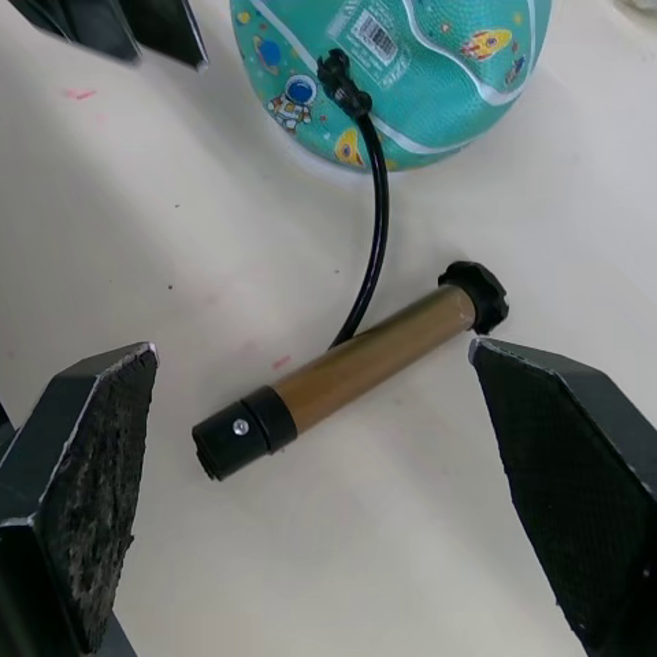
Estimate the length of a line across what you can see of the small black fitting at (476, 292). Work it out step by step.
Real size: about 4.2 cm
Endpoints: (455, 263), (499, 324)
Apparent size = sqrt((499 - 455)^2 + (324 - 263)^2) = 75 px
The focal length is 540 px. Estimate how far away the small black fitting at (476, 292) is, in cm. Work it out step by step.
Depth = focal length * real size / apparent size = 540 * 4.2 / 75 = 30.2 cm
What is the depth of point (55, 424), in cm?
6.7
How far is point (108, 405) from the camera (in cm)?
7.6
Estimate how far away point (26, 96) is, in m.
0.34
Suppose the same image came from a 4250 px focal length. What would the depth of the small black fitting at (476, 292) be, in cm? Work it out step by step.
Depth = focal length * real size / apparent size = 4250 * 4.2 / 75 = 238.0 cm
